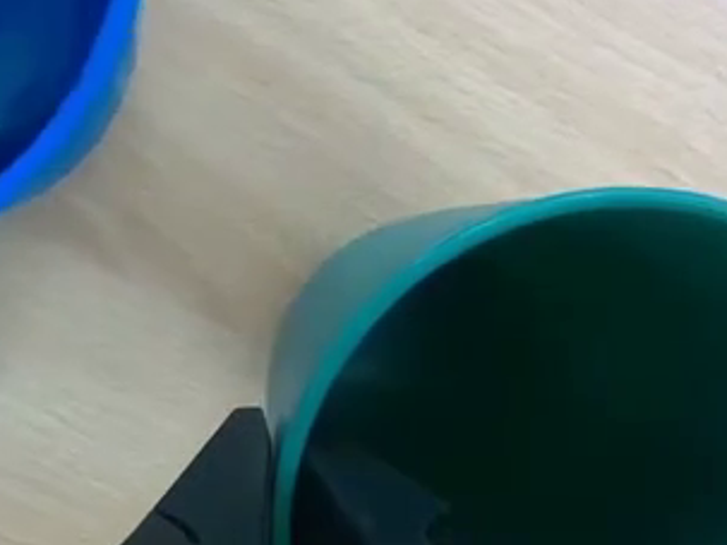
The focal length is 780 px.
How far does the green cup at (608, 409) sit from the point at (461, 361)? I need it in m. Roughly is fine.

The Euclidean distance from the point at (461, 361) to the green cup at (608, 409) measures 0.03 m.

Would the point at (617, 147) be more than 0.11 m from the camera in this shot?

yep

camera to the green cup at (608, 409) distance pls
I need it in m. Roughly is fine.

The green cup at (608, 409) appears at a camera distance of 0.15 m.

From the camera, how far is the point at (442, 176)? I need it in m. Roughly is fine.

The estimated depth of the point at (442, 176) from the camera is 0.20 m.

